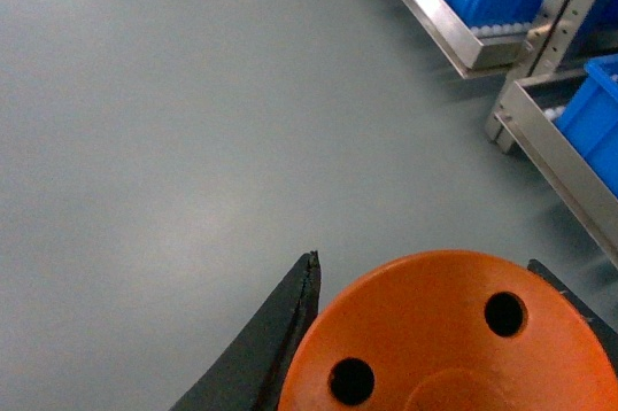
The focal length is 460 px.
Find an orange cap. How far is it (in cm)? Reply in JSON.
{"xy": [442, 330], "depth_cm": 6.5}
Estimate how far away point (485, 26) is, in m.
1.155
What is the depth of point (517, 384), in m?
0.070
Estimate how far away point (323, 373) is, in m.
0.075
